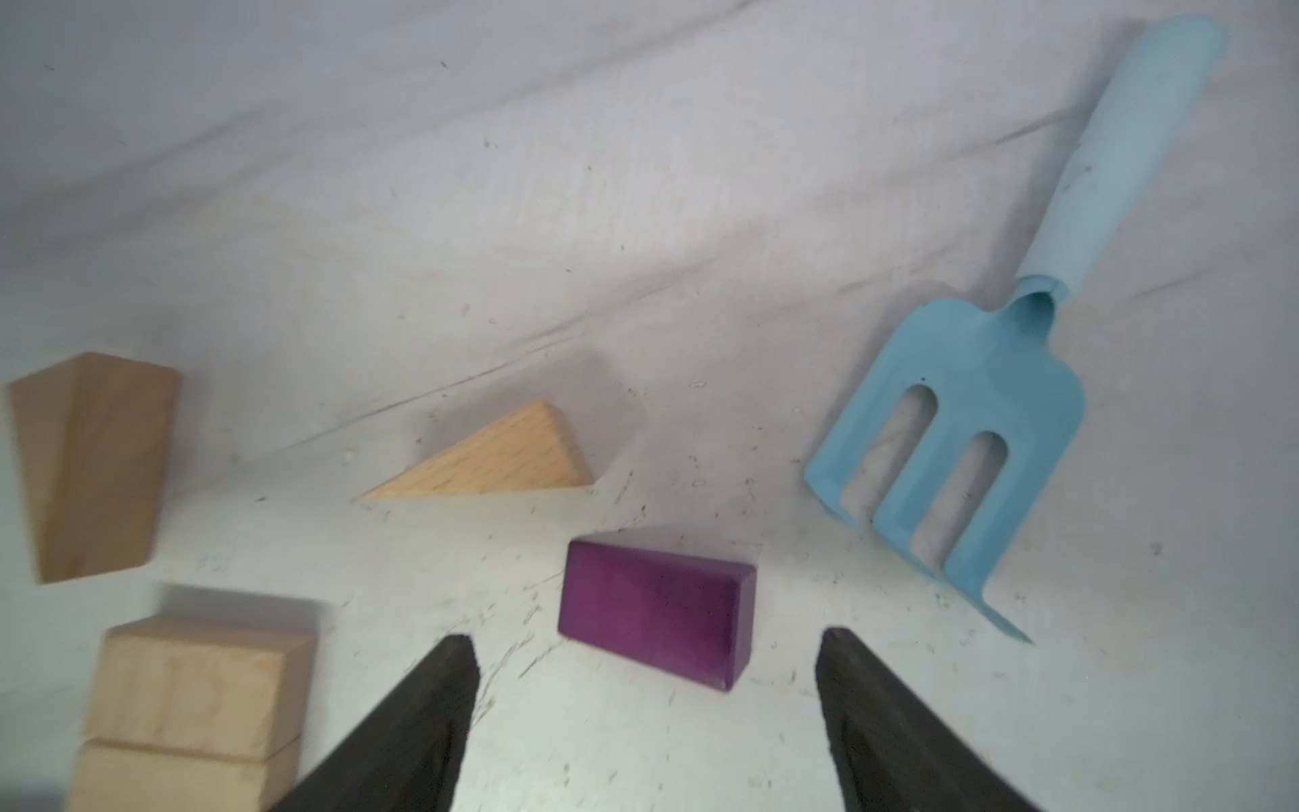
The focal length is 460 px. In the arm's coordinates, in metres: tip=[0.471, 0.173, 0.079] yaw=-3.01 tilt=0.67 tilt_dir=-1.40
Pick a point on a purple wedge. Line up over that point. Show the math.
Purple wedge: pixel (653, 620)
Going straight down, the gripper lands at: (648, 609)
Offset right in the image ≈ 0.002 m
Offset up in the image ≈ -0.003 m
Image right, in the arm's axes = (cos(yaw), sin(yaw)) = (cos(-3.01), sin(-3.01)) = (-0.991, -0.131)
Image up, in the arm's axes = (-sin(yaw), cos(yaw)) = (0.131, -0.991)
Move = offset right × image right + offset up × image up = 0.002 × (-0.991, -0.131) + (-0.003) × (0.131, -0.991) = (-0.002, 0.003) m
Goal = tip + move = (0.471, 0.173) + (-0.002, 0.003) = (0.469, 0.176) m
Length of the move = √((-0.002)² + 0.003²) = 0.004 m
Lined up before the move (within 0.02 m)? 0.004 < 0.02, so yes
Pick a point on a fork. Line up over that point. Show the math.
Fork: pixel (948, 437)
Going straight down, the gripper lands at: (648, 609)
Offset right in the image ≈ 0.100 m
Offset up in the image ≈ 0.050 m
Image right, in the arm's axes = (cos(yaw), sin(yaw)) = (cos(-3.01), sin(-3.01)) = (-0.991, -0.131)
Image up, in the arm's axes = (-sin(yaw), cos(yaw)) = (0.131, -0.991)
Move = offset right × image right + offset up × image up = 0.100 × (-0.991, -0.131) + 0.050 × (0.131, -0.991) = (-0.093, -0.063) m
Goal = tip + move = (0.471, 0.173) + (-0.093, -0.063) = (0.378, 0.110) m
Length of the move = √((-0.093)² + (-0.063)²) = 0.112 m
Lined up before the move (within 0.02 m)? 0.112 ≥ 0.02, so no
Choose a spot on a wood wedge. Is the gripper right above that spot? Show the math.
Wood wedge: pixel (491, 458)
Going straight down, the gripper lands at: (648, 609)
Offset right in the image ≈ -0.051 m
Offset up in the image ≈ 0.042 m
Image right, in the arm's axes = (cos(yaw), sin(yaw)) = (cos(-3.01), sin(-3.01)) = (-0.991, -0.131)
Image up, in the arm's axes = (-sin(yaw), cos(yaw)) = (0.131, -0.991)
Move = offset right × image right + offset up × image up = -0.051 × (-0.991, -0.131) + 0.042 × (0.131, -0.991) = (0.056, -0.035) m
Goal = tip + move = (0.471, 0.173) + (0.056, -0.035) = (0.527, 0.138) m
Length of the move = √(0.056² + (-0.035)²) = 0.066 m
Lined up (within 0.02 m)? 0.066 ≥ 0.02, so no
